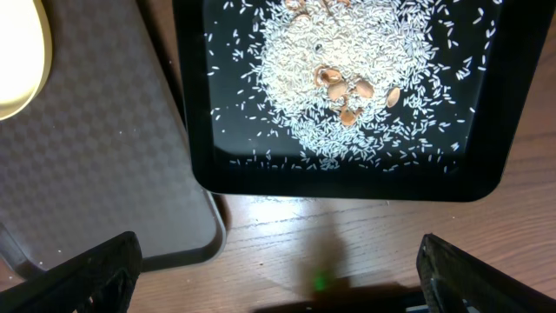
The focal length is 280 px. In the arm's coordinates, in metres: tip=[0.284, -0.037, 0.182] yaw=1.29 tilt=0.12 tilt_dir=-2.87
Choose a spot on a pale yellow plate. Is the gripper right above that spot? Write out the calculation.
Pale yellow plate: at (26, 39)
Going straight down, the gripper lands at: (288, 127)
Gap right in the picture ~ -0.250 m
Gap up in the picture ~ 0.082 m
Picture right, in the arm's axes = (cos(yaw), sin(yaw)) = (cos(1.29), sin(1.29)) = (0.277, 0.961)
Picture up, in the arm's axes = (-sin(yaw), cos(yaw)) = (-0.961, 0.277)
Move = gap right * picture right + gap up * picture up = -0.250 * (0.277, 0.961) + 0.082 * (-0.961, 0.277) = (-0.148, -0.218) m
Target = tip + move = (0.284, -0.037) + (-0.148, -0.218) = (0.136, -0.255) m
Distance to move = sqrt((-0.148)**2 + (-0.218)**2) = 0.263 m
Lined up (within 0.02 m)? 0.263 >= 0.02, so no
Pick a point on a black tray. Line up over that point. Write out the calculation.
Black tray: at (493, 92)
Going straight down, the gripper lands at: (288, 127)
Gap right in the picture ~ 0.177 m
Gap up in the picture ~ 0.037 m
Picture right, in the arm's axes = (cos(yaw), sin(yaw)) = (cos(1.29), sin(1.29)) = (0.277, 0.961)
Picture up, in the arm's axes = (-sin(yaw), cos(yaw)) = (-0.961, 0.277)
Move = gap right * picture right + gap up * picture up = 0.177 * (0.277, 0.961) + 0.037 * (-0.961, 0.277) = (0.013, 0.180) m
Target = tip + move = (0.284, -0.037) + (0.013, 0.180) = (0.297, 0.143) m
Distance to move = sqrt(0.013**2 + 0.180**2) = 0.180 m
Lined up to begin with (within 0.02 m)? 0.180 >= 0.02, so no
